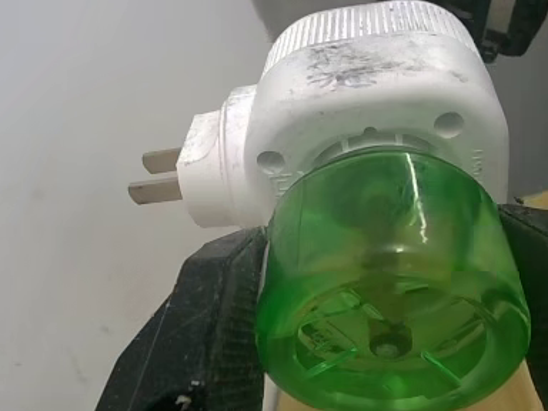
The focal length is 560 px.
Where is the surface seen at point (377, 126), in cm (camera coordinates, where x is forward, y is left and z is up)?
(9.7, -1.8, 1.4)

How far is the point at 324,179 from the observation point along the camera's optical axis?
0.092 meters

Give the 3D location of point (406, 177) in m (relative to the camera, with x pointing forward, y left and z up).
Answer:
(0.087, -0.020, 0.004)

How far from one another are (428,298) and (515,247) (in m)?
0.021

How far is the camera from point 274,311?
0.267 feet

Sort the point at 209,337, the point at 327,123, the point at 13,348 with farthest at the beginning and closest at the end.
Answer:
the point at 13,348
the point at 327,123
the point at 209,337

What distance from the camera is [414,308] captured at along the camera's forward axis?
0.261 ft

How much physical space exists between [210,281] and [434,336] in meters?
0.034

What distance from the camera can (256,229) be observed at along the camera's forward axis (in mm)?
101

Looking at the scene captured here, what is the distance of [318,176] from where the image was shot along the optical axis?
93mm

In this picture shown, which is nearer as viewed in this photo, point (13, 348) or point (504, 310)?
point (504, 310)

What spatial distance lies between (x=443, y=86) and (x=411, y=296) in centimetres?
3.7

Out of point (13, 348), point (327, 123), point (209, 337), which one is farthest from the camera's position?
point (13, 348)

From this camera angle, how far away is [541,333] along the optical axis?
79 mm

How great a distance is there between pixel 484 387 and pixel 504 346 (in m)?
0.011

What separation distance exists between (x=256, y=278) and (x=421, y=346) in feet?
0.090

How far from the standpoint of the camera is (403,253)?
0.075 m

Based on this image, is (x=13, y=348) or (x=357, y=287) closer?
(x=357, y=287)

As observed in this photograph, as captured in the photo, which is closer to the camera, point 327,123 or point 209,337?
point 209,337

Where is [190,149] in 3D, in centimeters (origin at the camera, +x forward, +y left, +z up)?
(12.3, 1.7, 1.2)

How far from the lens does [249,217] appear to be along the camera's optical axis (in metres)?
0.116

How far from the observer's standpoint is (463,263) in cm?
7.4
